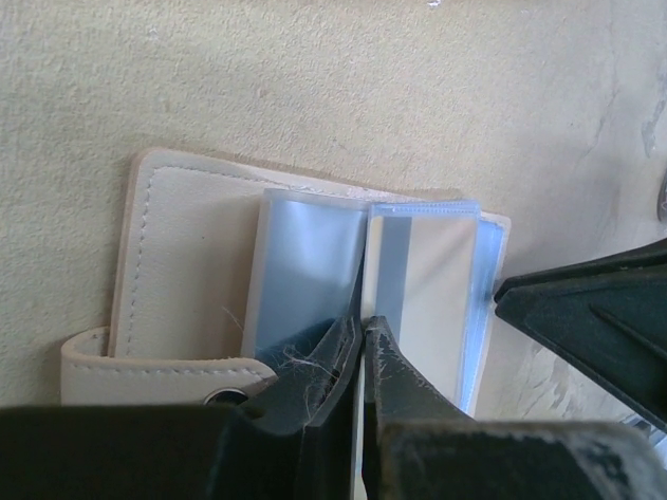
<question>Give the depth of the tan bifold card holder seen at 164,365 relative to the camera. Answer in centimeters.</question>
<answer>around 9.8 cm</answer>
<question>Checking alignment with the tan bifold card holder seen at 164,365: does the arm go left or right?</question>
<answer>left</answer>
